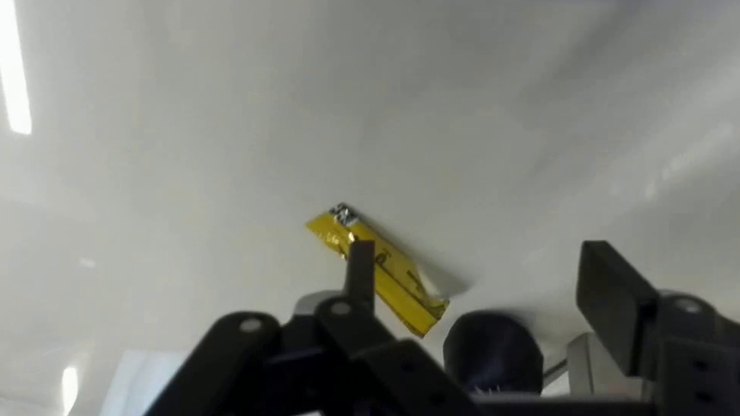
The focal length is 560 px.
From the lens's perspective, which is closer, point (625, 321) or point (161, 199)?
point (625, 321)

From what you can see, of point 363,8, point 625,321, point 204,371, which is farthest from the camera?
point 363,8

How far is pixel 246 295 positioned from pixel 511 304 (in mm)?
162

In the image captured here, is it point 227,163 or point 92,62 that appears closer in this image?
point 92,62

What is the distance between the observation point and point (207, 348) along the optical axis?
0.106 meters

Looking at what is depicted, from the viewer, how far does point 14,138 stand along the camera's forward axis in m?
0.248

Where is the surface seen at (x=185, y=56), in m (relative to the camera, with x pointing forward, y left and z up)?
(0.198, 0.065, 0.054)

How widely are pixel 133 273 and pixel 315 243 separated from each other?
0.130 meters

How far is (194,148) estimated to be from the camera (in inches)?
9.42

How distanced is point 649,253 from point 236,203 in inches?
7.80

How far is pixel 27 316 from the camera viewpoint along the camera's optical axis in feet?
1.384

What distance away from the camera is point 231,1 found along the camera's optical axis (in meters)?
0.177

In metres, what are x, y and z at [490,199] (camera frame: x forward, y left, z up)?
(0.244, -0.053, 0.004)

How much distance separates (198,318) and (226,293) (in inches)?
2.04

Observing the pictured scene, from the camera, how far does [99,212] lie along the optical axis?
291mm

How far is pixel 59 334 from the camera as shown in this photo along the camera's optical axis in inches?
17.55

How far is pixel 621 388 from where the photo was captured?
1.081 feet

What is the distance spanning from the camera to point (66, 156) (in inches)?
10.03

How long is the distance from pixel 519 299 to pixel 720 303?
0.104m

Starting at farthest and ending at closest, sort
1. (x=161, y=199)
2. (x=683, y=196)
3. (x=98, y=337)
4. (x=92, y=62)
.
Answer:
(x=98, y=337), (x=161, y=199), (x=683, y=196), (x=92, y=62)

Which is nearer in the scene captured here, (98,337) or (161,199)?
(161,199)

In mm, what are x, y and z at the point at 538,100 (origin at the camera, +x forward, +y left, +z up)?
(195, -59, 38)

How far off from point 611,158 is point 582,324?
0.504ft
